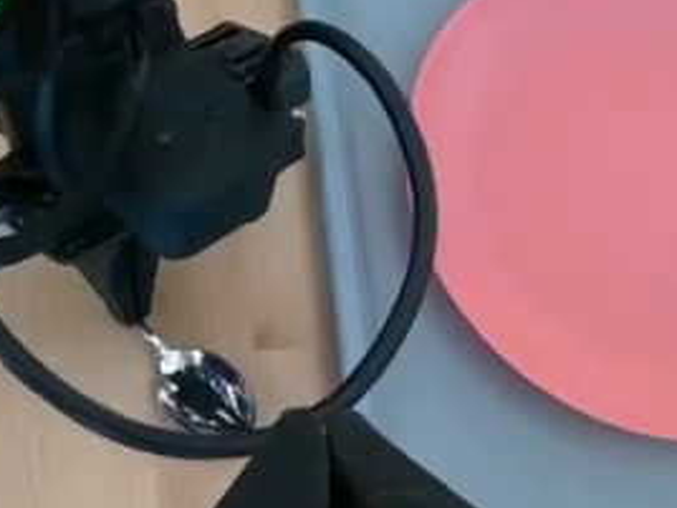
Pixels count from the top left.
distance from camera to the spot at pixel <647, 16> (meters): 0.444
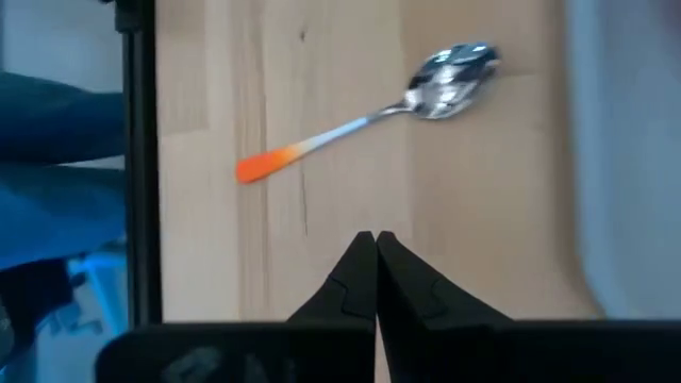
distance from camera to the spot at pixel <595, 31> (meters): 0.171
